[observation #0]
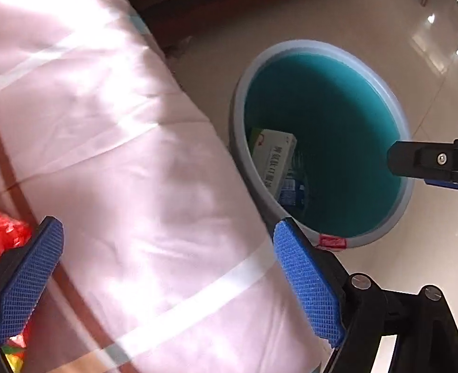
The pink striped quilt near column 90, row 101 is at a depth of 0.166 meters.
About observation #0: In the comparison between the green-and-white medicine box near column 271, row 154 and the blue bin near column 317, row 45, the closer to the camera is the blue bin.
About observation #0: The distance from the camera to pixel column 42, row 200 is 0.147 meters.
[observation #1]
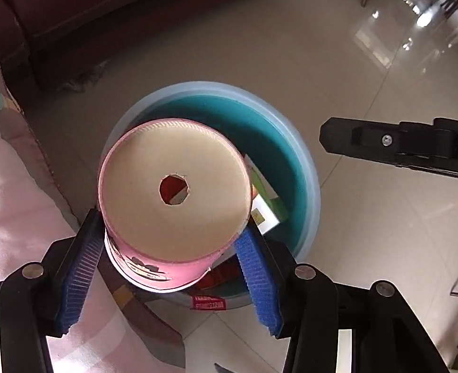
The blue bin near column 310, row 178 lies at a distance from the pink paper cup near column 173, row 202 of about 0.247 meters.
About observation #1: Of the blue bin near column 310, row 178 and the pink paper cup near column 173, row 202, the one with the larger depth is the blue bin.
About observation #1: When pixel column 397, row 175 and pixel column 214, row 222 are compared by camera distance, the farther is pixel column 397, row 175.
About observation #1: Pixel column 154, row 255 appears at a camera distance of 0.086 meters.
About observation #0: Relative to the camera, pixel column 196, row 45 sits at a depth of 0.769 meters.
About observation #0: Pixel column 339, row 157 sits 0.439 meters from the camera.
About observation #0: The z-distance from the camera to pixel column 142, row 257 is 0.152 meters.
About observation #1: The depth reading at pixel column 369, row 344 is 0.063 meters.
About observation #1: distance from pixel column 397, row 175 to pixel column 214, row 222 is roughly 1.129 meters
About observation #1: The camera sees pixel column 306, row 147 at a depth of 0.325 meters.
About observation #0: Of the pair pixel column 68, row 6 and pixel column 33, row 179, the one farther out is pixel column 68, row 6.
